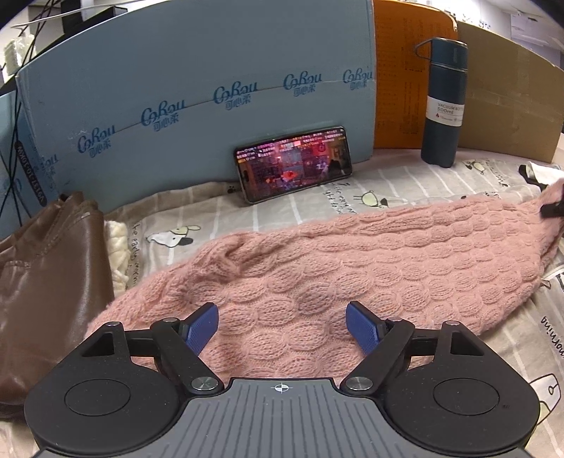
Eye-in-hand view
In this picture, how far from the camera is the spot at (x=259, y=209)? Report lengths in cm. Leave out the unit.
30.9
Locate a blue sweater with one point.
not in frame
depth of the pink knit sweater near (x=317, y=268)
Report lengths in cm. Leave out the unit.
16.0
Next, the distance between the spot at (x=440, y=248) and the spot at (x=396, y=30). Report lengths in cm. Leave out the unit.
37.3
